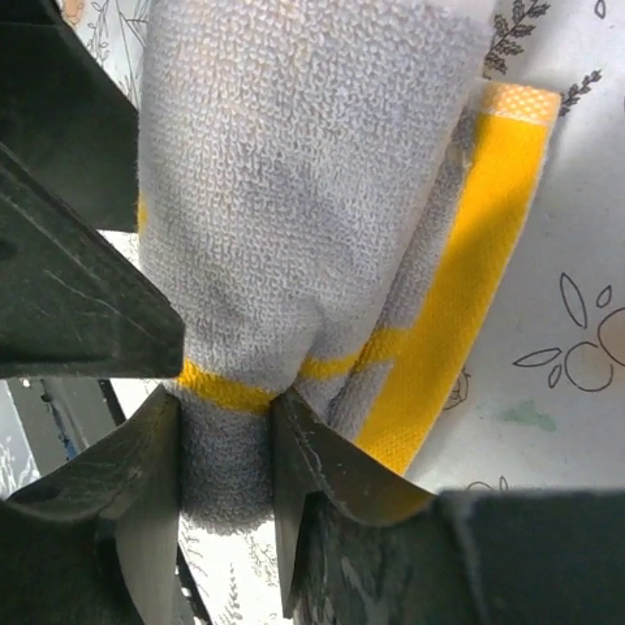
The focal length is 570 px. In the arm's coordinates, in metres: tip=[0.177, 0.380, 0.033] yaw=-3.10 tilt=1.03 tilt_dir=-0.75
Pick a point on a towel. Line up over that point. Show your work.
Towel: pixel (309, 123)
Spot straight below the gripper: (310, 361)
Error right in the picture: about 0.039 m
Error up in the picture: about 0.062 m
Picture right, in the arm's axes = (cos(yaw), sin(yaw)) = (cos(-3.10), sin(-3.10)) = (-0.999, -0.042)
Picture up, in the arm's axes = (-sin(yaw), cos(yaw)) = (0.042, -0.999)
Move = error right * picture right + error up * picture up = 0.039 * (-0.999, -0.042) + 0.062 * (0.042, -0.999) = (-0.036, -0.064) m
Goal = tip + move = (0.177, 0.380) + (-0.036, -0.064) = (0.141, 0.316) m
Length of the move = sqrt((-0.036)^2 + (-0.064)^2) = 0.073 m
Lined up already (within 0.02 m)? 0.073 >= 0.02, so no
